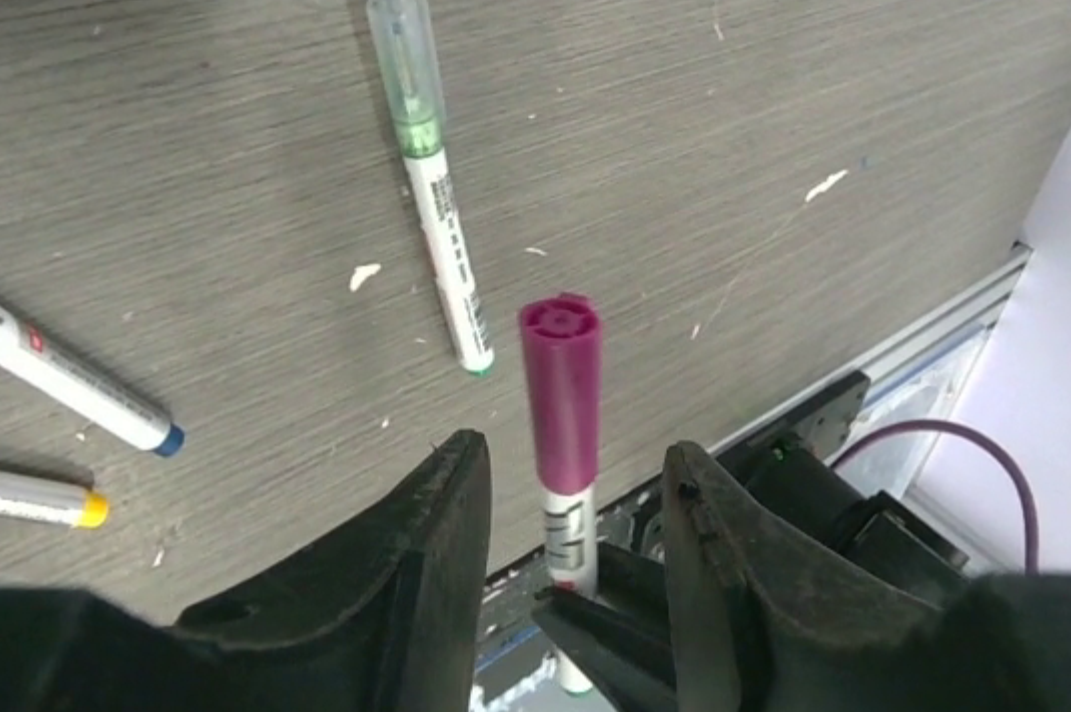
The magenta cap @ [559, 319] is how far from the white pen @ [401, 29], in millimeters?
~112 mm
How wide do my fingers need to spread to hold the magenta cap @ [559, 319], in millimeters?
~11 mm
How far is the magenta cap @ [559, 319] from me, looking through this camera, in millimeters?
~125 mm
Camera distance of the white pen @ [401, 29], in millimeters?
~203 mm
